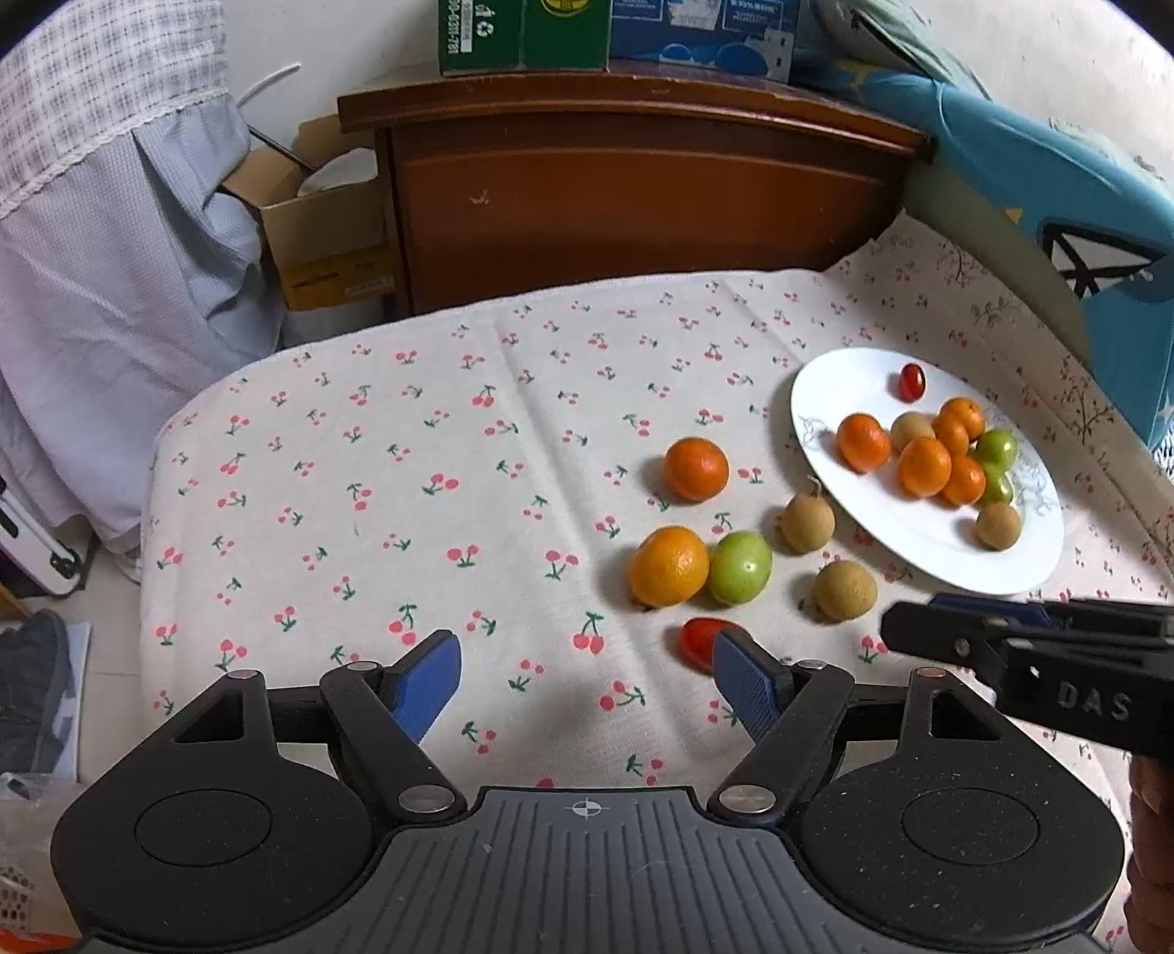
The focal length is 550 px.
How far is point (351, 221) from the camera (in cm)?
45.1
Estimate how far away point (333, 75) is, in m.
0.519
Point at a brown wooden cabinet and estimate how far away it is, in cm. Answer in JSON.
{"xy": [632, 191], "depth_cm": 37.8}
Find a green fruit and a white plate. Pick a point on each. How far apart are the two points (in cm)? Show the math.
Green fruit: pixel (739, 566), depth ≈ 22.2 cm
White plate: pixel (947, 558), depth ≈ 23.9 cm
Difference across the image ≈ 12.3 cm
Depth difference = 23.9 - 22.2 = 1.7 cm
Total distance = √(difference across the image² + depth difference²) = √(12.3² + 1.7²) = 12.4 cm
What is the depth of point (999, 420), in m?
0.318
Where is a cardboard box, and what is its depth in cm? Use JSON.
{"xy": [323, 228], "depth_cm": 44.6}
